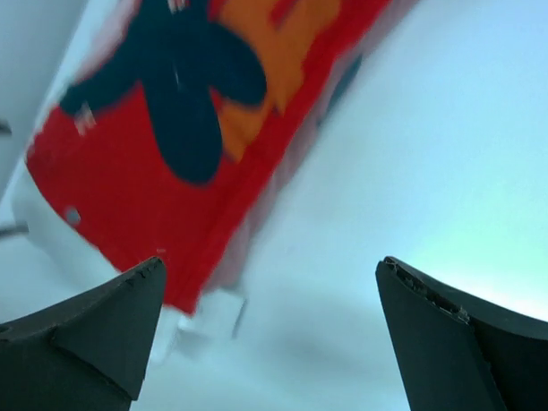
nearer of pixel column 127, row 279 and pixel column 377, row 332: pixel column 127, row 279
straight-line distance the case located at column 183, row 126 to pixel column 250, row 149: 65 mm
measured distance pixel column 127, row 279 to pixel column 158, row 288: 27 mm
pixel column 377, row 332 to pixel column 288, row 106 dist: 247 mm
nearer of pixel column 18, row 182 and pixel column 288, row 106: pixel column 288, row 106
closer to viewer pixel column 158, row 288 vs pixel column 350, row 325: pixel column 158, row 288
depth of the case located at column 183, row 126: 327 mm
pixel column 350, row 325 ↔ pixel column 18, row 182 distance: 633 mm
